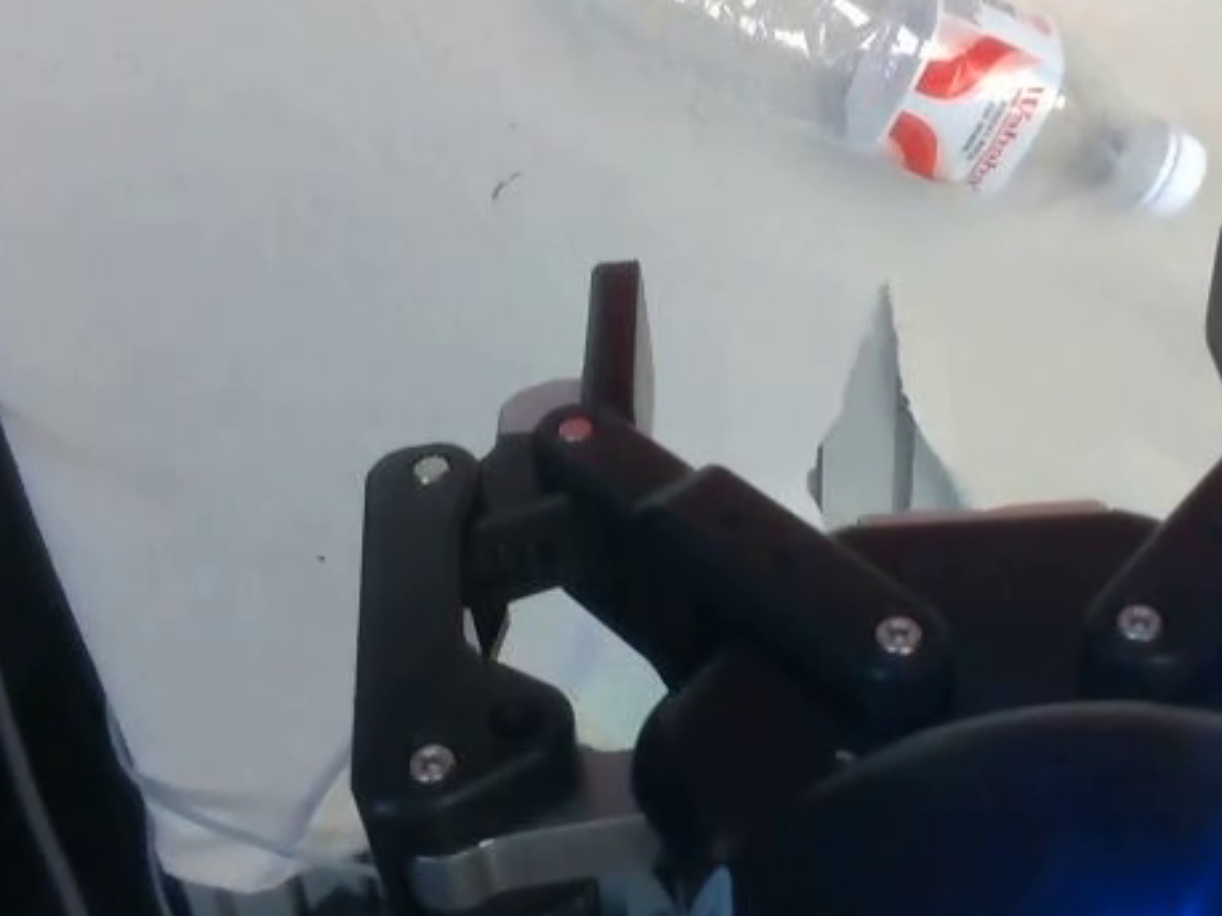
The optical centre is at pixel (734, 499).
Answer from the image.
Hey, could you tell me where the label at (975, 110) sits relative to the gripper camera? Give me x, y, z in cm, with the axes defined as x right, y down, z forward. [7.9, -12.8, 53.3]
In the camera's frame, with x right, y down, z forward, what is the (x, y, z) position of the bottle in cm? [4.1, -15.2, 54.1]
